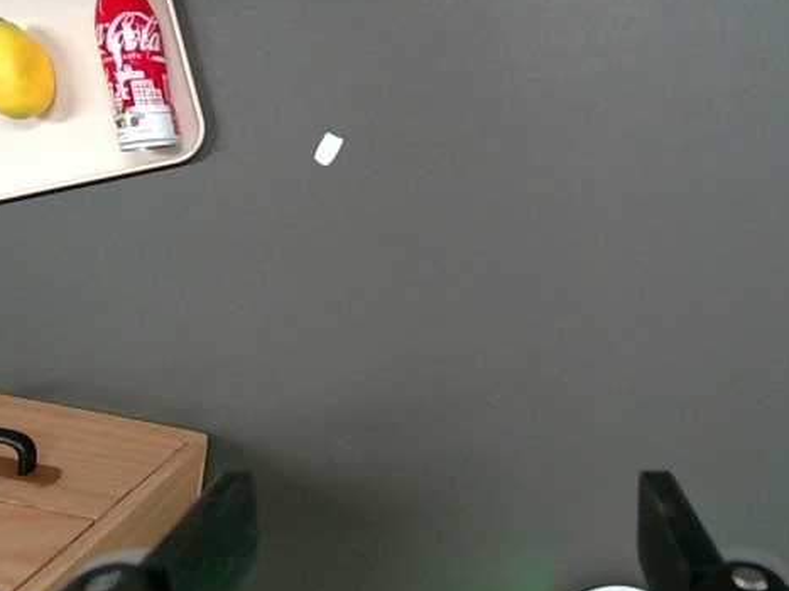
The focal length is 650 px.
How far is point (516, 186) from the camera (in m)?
0.610
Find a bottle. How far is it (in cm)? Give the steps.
Location: (125, 22)
Endpoints: (98, 45), (159, 34)
Apparent size = sqrt((159 - 98)^2 + (45 - 34)^2) = 62 px
Real size: about 5.1 cm
Distance = focal length * real size / apparent size = 650 * 5.1 / 62 = 53.5 cm
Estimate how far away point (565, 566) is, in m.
0.663
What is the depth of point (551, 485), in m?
0.651
